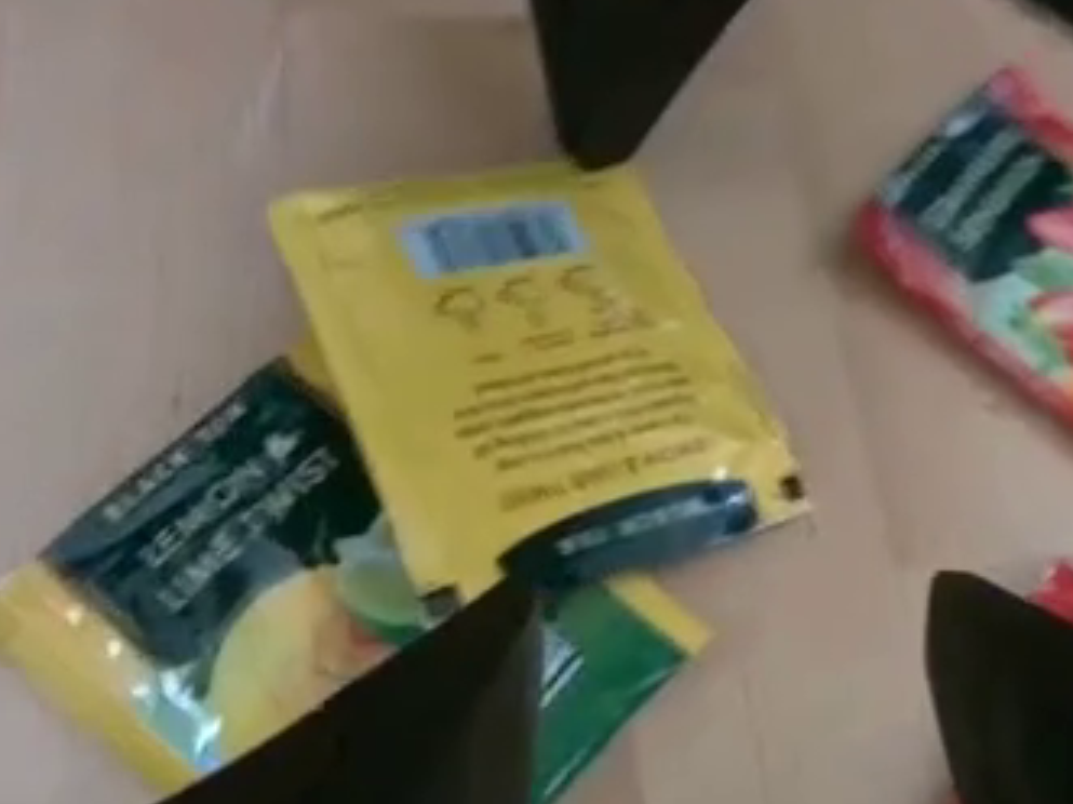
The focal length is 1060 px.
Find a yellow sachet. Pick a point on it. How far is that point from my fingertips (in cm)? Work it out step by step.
Where the fingertips would meet: at (716, 627), depth ≈ 11.0 cm
Yellow sachet: at (568, 432), depth ≈ 15.9 cm
Forward = object depth - fingertip depth = 15.9 - 11.0 = 4.9 cm
Right of the fingertips ≈ -1.8 cm
Down from the fingertips ≈ -2.1 cm
Distance = sqrt(forward^2 + right^2 + down^2) = sqrt(4.9^2 + (-1.8)^2 + (-2.1)^2) = 5.6 cm
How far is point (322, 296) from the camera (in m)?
0.16
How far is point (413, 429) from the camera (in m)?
0.15
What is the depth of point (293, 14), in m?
0.19
